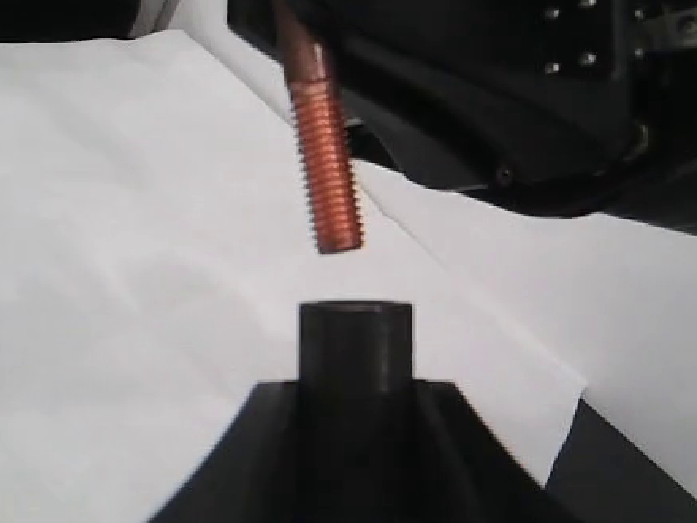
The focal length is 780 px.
Relative to the camera, is the surface at (200, 274) nearer than the black sleeve seen at (355, 360)? Write 1 for yes and 0 for no. Answer: 0
In terms of depth, which comes first from the camera: the surface at (176, 219) or the copper bolt seen at (316, 146)? Answer: copper bolt seen at (316, 146)
Tell me the distance between the camera and the surface at (610, 379). Give it in m. Number only. Answer: 0.724
How far is the surface at (216, 500) from me, looking through this camera? Give it in m. Number only. Answer: 0.084
how far is it the black sleeve seen at (355, 360) to the surface at (553, 455)
Give it in m. Number only. Answer: 0.577
Pick the nearer of the surface at (143, 355) and the surface at (553, 455). Answer: surface at (143, 355)
I want to know how far the surface at (628, 463) is from the camera. Give it in m. Number only. Answer: 0.698
